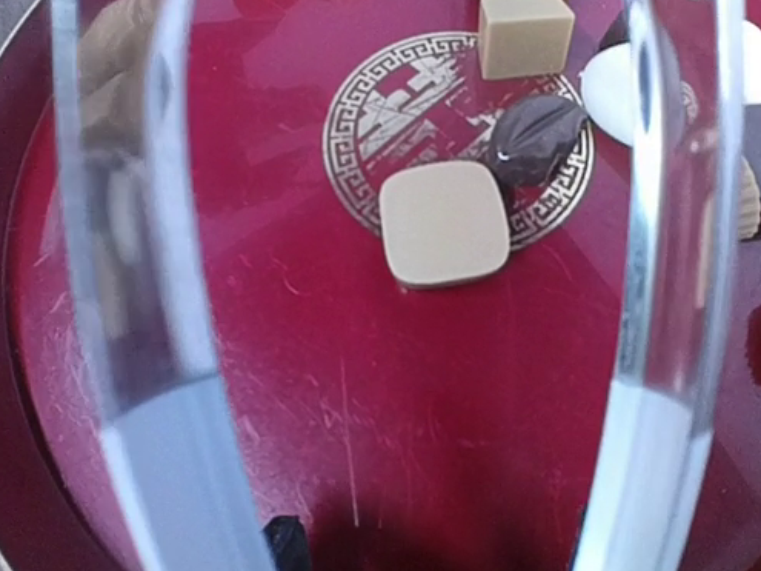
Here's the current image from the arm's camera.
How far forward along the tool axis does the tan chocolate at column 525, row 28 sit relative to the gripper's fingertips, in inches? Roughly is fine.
About 3 in
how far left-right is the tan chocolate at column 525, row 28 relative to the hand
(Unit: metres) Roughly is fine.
0.02 m right
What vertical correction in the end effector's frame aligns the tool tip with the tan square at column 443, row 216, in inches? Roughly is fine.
2 in up
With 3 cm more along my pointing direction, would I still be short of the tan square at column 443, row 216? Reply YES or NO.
YES
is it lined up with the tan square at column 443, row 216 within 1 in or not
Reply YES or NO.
NO
